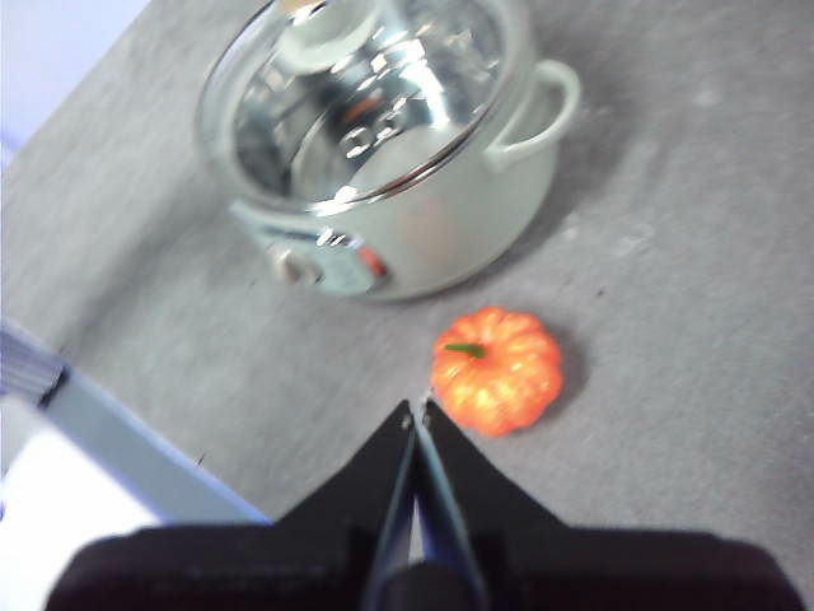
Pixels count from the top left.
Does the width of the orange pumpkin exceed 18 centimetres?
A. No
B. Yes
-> A
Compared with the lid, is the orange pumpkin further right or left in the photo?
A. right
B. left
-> A
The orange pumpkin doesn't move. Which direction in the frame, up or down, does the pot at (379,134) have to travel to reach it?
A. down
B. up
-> A
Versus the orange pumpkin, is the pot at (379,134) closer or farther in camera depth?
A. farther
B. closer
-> A
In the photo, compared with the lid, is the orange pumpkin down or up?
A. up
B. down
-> B
